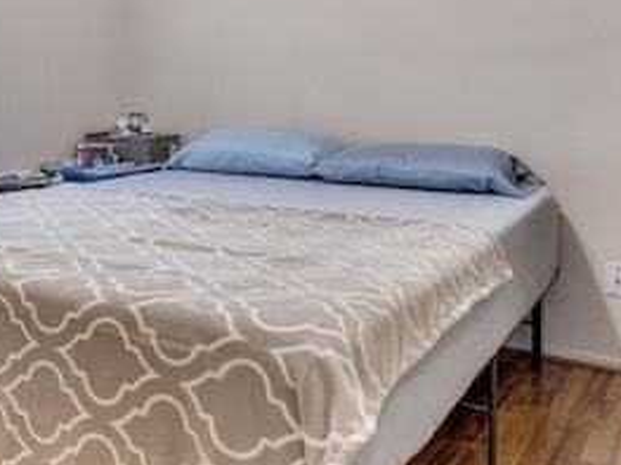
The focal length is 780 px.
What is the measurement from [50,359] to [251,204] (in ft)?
3.77

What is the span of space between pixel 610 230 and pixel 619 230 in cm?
3

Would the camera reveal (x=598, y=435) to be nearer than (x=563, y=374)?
Yes

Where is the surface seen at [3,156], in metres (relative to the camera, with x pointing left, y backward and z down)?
(1.43, -3.48, -0.35)

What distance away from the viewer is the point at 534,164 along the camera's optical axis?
3184 mm

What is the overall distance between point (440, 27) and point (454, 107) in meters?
0.34

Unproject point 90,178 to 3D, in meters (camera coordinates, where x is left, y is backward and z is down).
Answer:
(1.01, -3.48, -0.25)

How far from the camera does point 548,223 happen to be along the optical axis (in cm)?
296

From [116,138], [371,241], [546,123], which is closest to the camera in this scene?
[371,241]

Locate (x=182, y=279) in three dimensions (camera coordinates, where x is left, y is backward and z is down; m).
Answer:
(0.27, -1.61, 0.09)

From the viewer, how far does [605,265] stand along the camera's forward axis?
3149 millimetres

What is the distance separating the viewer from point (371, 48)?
3.42 meters

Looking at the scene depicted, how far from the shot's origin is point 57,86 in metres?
3.71

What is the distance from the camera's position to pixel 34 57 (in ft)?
11.7

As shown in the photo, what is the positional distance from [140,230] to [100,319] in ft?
2.20

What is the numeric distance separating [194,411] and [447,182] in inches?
68.1

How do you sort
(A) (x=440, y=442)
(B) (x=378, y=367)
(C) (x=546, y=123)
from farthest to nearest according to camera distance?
(C) (x=546, y=123) > (A) (x=440, y=442) > (B) (x=378, y=367)

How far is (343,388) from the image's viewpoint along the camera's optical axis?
51.9 inches

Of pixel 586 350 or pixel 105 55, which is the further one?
pixel 105 55

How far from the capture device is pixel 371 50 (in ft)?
11.2

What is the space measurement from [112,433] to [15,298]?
1.13ft

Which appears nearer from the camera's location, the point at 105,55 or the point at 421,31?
the point at 421,31

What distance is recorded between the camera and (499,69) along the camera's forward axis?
3.19 meters
